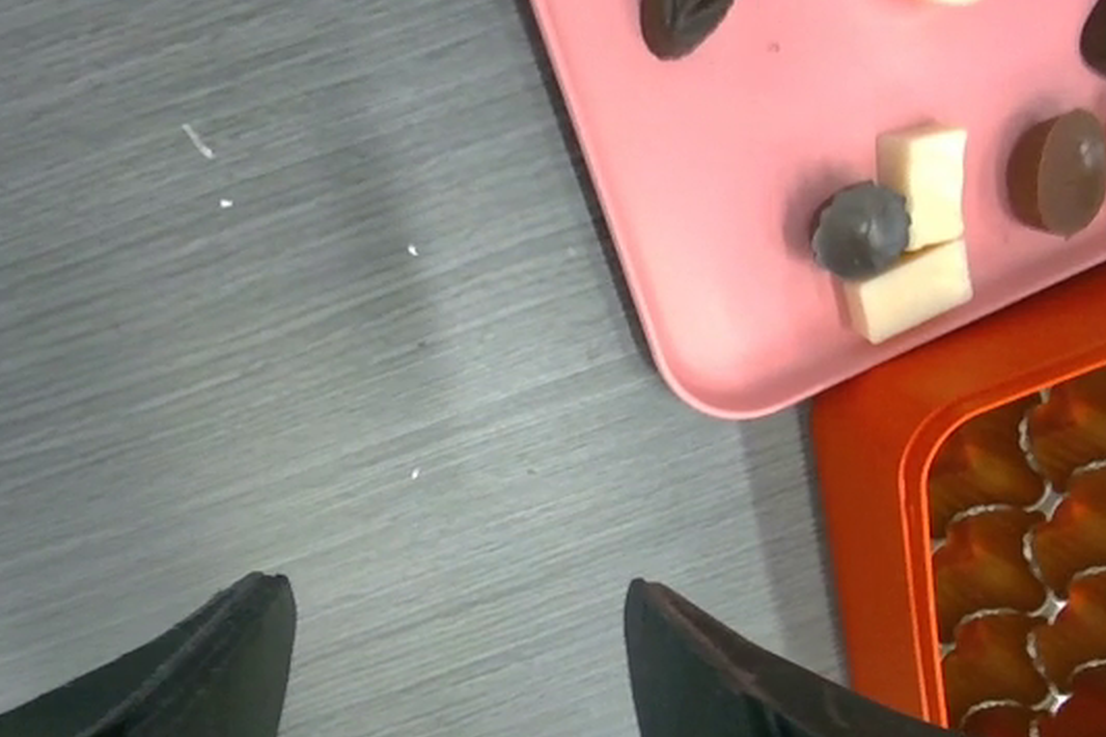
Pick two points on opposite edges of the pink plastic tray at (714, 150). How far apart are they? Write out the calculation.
Real size: about 15.6 cm
Opposite edges: (609, 215), (1078, 53)
Size in the image = sqrt((1078 - 609)^2 + (215 - 53)^2) = 496 px
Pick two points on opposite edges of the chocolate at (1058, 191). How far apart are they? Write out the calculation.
Real size: about 3.5 cm
Opposite edges: (1058, 117), (1058, 235)
Size in the image = 235 - 117 = 118 px
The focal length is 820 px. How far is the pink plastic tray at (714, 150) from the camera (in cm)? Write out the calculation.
Distance from the camera = focal length * real size / size in the image = 820 * 15.6 / 496 = 25.8 cm
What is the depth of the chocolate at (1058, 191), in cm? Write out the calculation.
Distance from the camera = focal length * real size / size in the image = 820 * 3.5 / 118 = 24.3 cm
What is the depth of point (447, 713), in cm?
31.5
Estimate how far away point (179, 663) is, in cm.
9.9
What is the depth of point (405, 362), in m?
0.26
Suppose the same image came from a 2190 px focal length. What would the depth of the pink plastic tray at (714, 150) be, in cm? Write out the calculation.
Distance from the camera = focal length * real size / size in the image = 2190 * 15.6 / 496 = 68.9 cm
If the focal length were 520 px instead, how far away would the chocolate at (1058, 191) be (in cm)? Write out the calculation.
Distance from the camera = focal length * real size / size in the image = 520 * 3.5 / 118 = 15.4 cm
